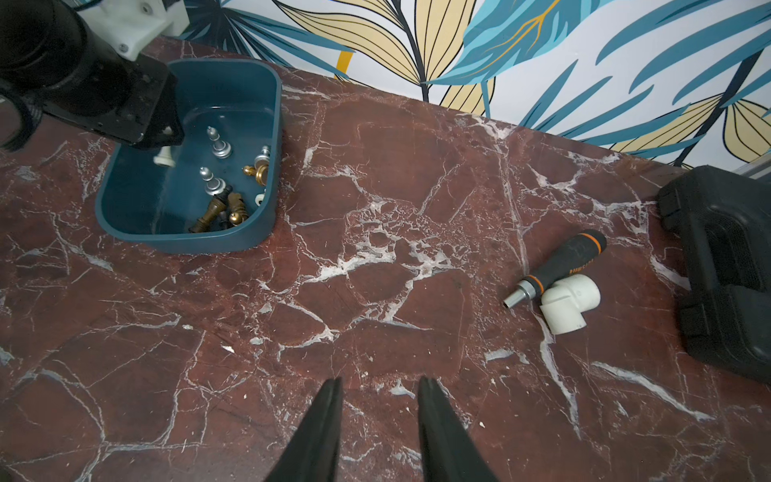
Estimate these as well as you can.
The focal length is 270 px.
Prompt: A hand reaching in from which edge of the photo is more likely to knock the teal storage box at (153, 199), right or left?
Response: left

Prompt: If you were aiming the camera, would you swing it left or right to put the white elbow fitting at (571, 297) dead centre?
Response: right

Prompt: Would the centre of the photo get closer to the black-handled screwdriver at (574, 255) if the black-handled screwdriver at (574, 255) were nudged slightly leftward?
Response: yes

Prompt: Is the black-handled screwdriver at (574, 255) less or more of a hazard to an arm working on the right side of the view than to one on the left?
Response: more

